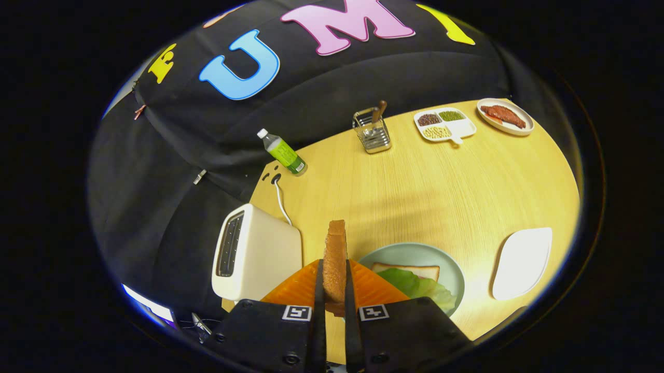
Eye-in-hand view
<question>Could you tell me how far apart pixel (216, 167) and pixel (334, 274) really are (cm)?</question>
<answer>100.4</answer>
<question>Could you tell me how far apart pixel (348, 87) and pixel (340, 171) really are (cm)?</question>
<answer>34.1</answer>
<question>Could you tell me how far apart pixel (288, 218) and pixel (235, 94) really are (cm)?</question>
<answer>58.6</answer>
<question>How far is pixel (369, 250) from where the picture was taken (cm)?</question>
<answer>29.5</answer>
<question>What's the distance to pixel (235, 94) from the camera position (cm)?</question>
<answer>46.6</answer>
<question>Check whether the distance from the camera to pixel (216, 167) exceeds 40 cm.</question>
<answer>yep</answer>
